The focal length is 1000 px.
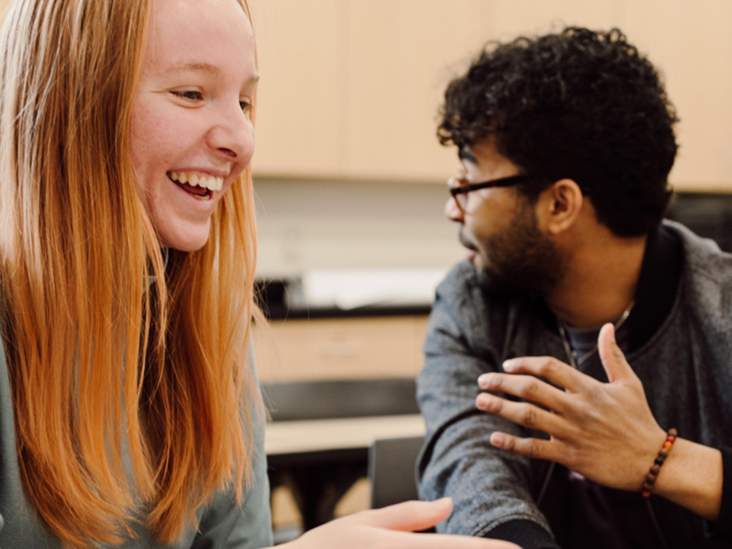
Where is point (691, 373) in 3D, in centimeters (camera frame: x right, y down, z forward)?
(42, 13, 128)

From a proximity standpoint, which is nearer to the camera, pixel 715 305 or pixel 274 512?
pixel 715 305

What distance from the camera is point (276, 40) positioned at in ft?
12.8

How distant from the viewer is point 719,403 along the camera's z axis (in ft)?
4.13

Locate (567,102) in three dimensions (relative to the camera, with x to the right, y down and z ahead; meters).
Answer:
(0.26, -0.23, 1.31)

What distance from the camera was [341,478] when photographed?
2.13 metres

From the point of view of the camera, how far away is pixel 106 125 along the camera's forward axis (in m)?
0.85

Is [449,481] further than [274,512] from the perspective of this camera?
No

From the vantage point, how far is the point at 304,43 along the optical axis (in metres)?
3.94

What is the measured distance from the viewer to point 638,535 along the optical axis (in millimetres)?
1253

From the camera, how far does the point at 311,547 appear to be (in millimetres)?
625

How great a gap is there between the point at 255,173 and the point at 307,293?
52 centimetres

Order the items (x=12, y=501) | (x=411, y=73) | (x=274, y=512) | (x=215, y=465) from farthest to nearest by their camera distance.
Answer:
1. (x=411, y=73)
2. (x=274, y=512)
3. (x=215, y=465)
4. (x=12, y=501)

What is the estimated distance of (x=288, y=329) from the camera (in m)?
3.58

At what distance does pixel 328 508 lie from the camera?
7.52 feet

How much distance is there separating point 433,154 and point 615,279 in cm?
286

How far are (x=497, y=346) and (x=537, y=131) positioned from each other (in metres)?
0.29

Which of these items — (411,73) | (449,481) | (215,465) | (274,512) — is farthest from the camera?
(411,73)

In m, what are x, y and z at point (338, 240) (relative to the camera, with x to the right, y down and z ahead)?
(-0.12, -0.15, 4.46)

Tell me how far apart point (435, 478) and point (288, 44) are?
2951 mm

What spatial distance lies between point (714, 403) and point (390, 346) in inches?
98.3

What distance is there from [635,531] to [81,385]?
2.42 ft
